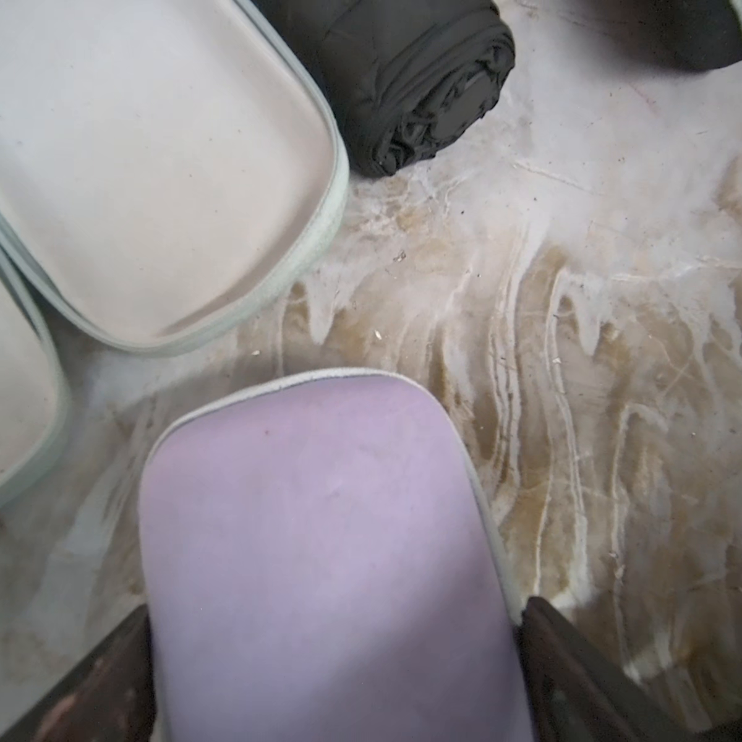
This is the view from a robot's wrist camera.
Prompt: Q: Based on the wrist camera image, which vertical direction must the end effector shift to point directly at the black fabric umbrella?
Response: Up

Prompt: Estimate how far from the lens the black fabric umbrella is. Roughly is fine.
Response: 115 millimetres

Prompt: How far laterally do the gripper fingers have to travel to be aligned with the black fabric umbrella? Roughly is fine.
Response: 17 millimetres right

